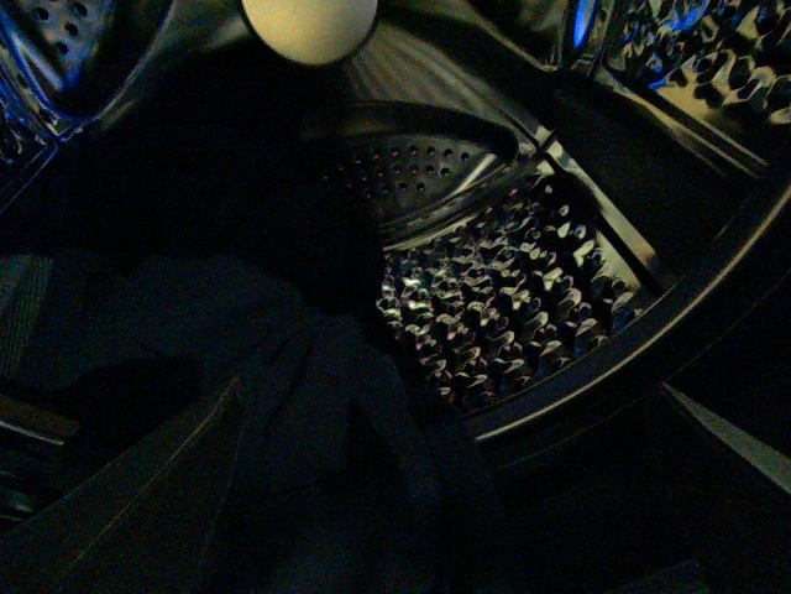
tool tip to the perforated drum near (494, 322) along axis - 11.0 in
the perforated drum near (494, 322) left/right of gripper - Right
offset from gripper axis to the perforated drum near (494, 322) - Right by 3.0 in and down by 6.2 in
